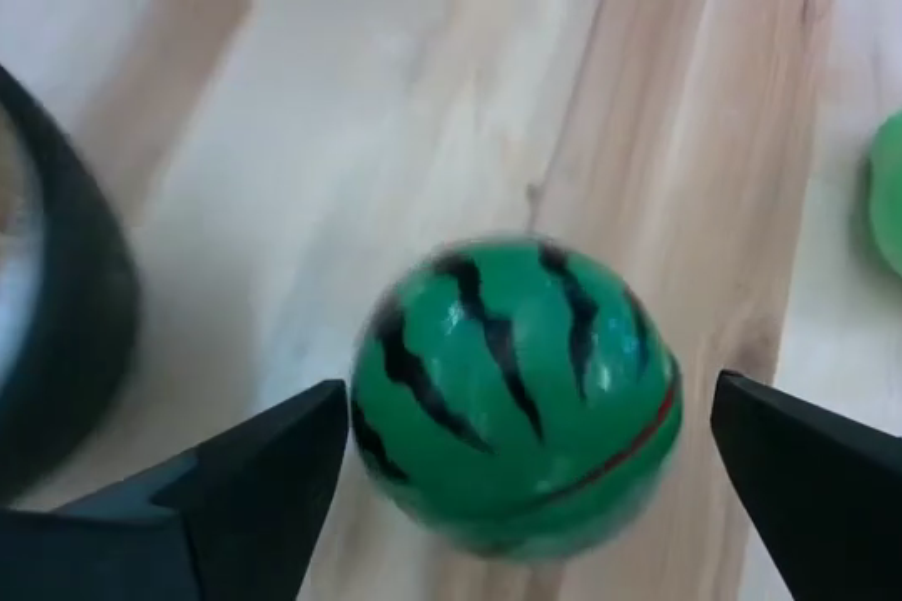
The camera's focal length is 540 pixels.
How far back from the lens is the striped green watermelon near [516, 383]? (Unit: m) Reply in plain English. The striped green watermelon near [516, 383] appears at a camera distance of 0.08 m.
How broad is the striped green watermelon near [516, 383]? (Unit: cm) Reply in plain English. The breadth of the striped green watermelon near [516, 383] is about 6 cm.
